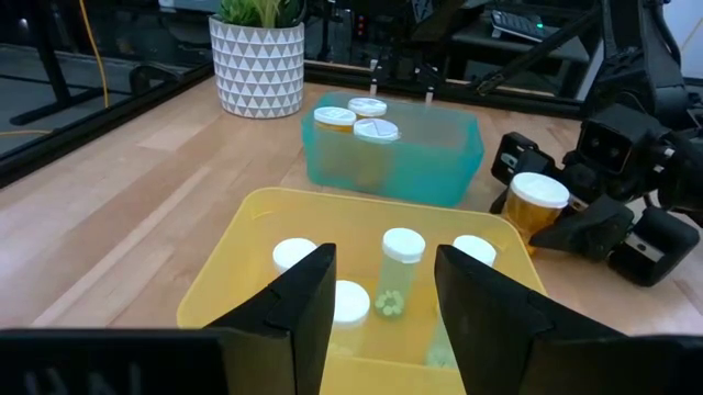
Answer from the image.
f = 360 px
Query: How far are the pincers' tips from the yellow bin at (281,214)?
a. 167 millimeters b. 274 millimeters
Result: a
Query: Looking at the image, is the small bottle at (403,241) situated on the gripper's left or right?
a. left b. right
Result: b
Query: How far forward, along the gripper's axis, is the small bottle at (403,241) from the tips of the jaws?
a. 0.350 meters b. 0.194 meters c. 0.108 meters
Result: c
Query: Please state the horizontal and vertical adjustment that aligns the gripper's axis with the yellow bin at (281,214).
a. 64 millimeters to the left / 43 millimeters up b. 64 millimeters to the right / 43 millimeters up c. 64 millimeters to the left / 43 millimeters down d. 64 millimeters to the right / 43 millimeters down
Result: c
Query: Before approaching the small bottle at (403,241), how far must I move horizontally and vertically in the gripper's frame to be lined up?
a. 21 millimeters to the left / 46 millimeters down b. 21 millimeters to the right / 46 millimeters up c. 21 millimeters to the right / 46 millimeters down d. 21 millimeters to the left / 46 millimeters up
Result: c
